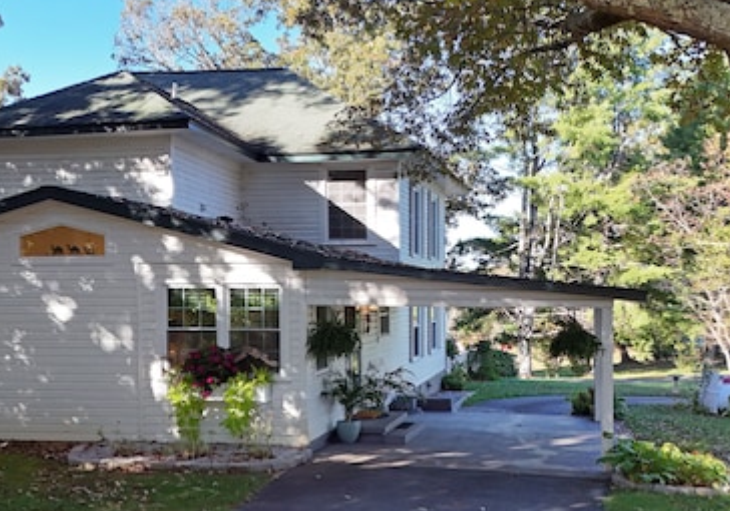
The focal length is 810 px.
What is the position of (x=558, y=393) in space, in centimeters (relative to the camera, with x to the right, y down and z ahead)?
(510, 364, 2085)

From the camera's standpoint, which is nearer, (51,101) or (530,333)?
(51,101)

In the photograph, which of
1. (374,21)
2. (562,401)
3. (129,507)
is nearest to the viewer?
(129,507)

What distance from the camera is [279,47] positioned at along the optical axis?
34.3m

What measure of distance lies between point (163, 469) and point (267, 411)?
166 cm

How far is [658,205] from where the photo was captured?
26904 millimetres

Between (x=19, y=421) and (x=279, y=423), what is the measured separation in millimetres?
4033

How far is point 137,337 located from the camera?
11.9 meters

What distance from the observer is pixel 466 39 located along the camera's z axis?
9231 millimetres

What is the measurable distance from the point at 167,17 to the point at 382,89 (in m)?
27.3

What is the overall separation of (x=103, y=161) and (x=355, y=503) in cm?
818

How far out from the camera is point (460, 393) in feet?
65.5

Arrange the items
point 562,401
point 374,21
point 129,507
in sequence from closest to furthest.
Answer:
1. point 129,507
2. point 374,21
3. point 562,401

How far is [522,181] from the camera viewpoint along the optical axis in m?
30.4

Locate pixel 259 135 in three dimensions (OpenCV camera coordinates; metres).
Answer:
(-2.05, -2.34, 16.26)

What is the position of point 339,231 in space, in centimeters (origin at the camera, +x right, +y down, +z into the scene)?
(-48, -45, 1589)

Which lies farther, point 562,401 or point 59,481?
point 562,401

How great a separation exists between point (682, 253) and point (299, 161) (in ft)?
54.7

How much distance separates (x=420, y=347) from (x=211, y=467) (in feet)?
34.6

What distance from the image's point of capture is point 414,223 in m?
17.2

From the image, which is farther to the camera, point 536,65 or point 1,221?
point 1,221

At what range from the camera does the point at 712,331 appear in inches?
1048

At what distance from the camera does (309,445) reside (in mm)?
11397
